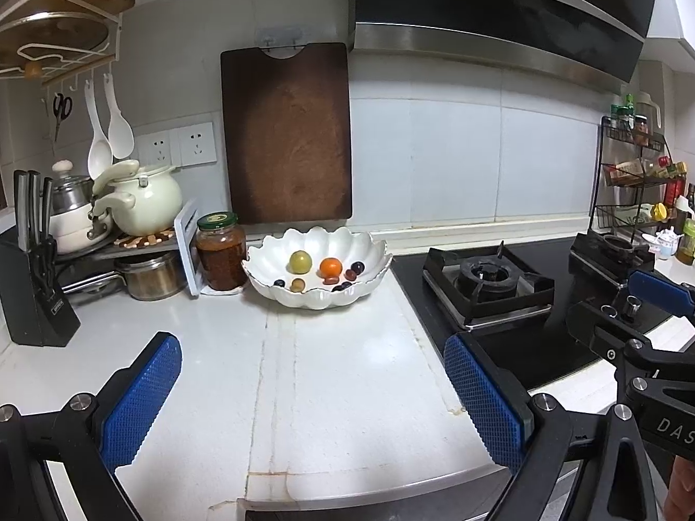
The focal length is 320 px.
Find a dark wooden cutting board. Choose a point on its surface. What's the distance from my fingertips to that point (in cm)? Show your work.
Where the fingertips would meet: pixel (311, 326), depth ~ 13.1 cm
Dark wooden cutting board: pixel (288, 134), depth ~ 64.5 cm
Ahead = object depth - fingertip depth = 64.5 - 13.1 = 51.4 cm
Right of the fingertips ~ -5.0 cm
Down from the fingertips ~ -26.2 cm
Distance = sqrt(ahead**2 + right**2 + down**2) = sqrt(51.4**2 + (-5.0)**2 + (-26.2)**2) = 57.9 cm
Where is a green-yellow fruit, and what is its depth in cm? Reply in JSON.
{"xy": [301, 260], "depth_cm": 65.5}
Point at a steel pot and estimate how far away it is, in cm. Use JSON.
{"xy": [155, 277], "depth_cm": 58.9}
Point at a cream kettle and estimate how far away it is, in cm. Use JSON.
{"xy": [144, 202], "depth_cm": 55.3}
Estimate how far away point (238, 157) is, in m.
0.658
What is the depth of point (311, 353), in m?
0.456
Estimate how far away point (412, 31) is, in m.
0.493
